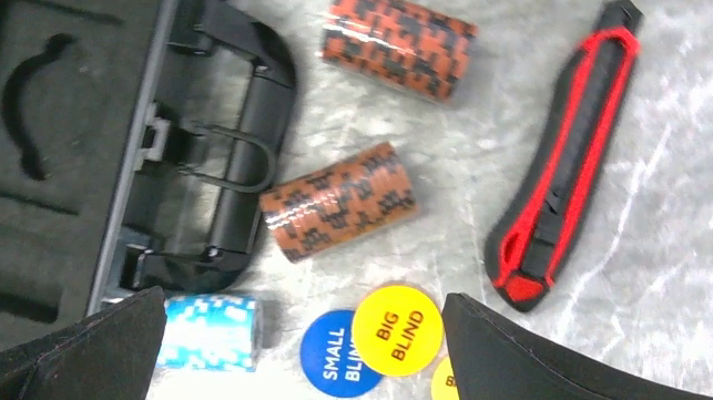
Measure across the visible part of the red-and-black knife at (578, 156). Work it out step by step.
Real size: about 3.2 cm
Endpoints: (541, 140), (602, 167)
Apparent size = sqrt((602 - 541)^2 + (167 - 140)^2) = 67 px
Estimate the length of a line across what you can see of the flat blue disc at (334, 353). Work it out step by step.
Real size: about 4.7 cm
Endpoints: (318, 318), (353, 396)
Apparent size = sqrt((353 - 318)^2 + (396 - 318)^2) = 85 px
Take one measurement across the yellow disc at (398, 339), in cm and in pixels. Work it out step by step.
Real size: about 4.9 cm
Endpoints: (398, 284), (398, 376)
Apparent size = 376 - 284 = 92 px
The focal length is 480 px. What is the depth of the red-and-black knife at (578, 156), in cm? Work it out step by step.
Distance = focal length * real size / apparent size = 480 * 3.2 / 67 = 22.9 cm
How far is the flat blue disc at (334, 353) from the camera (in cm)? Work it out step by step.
Distance = focal length * real size / apparent size = 480 * 4.7 / 85 = 26.5 cm
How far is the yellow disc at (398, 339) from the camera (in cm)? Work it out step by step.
Distance = focal length * real size / apparent size = 480 * 4.9 / 92 = 25.6 cm
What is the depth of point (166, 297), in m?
0.244
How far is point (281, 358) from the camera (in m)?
0.271
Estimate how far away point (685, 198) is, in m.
0.250
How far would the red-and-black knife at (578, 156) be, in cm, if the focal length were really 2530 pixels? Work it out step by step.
Distance = focal length * real size / apparent size = 2530 * 3.2 / 67 = 120.8 cm
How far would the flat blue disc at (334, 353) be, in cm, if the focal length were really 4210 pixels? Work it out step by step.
Distance = focal length * real size / apparent size = 4210 * 4.7 / 85 = 232.8 cm
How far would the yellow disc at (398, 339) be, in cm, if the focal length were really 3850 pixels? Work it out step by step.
Distance = focal length * real size / apparent size = 3850 * 4.9 / 92 = 205.1 cm
